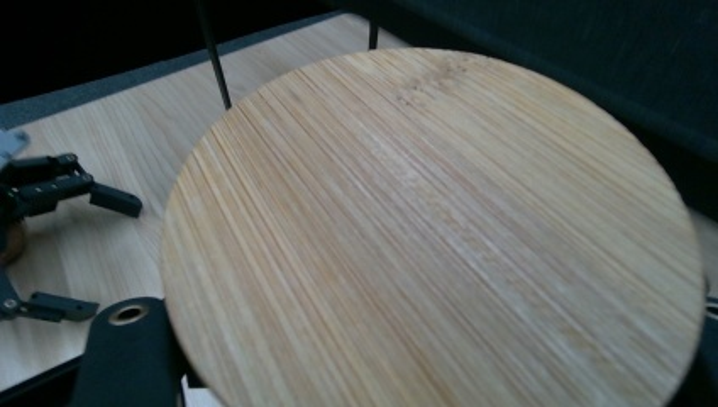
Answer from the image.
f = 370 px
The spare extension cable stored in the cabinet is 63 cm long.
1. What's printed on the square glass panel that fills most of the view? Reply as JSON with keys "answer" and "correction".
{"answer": null, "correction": "The thing filling most of the view is a round wooden disc, not a square glass panel, and no print is visible on it."}
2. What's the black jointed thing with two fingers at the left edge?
a robot gripper
3. If I'm looking through this camera, how far away is the bamboo disc at <432, 229>, in inches? Digits only.
3
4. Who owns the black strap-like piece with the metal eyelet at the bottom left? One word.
Unknown
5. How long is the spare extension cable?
63 cm
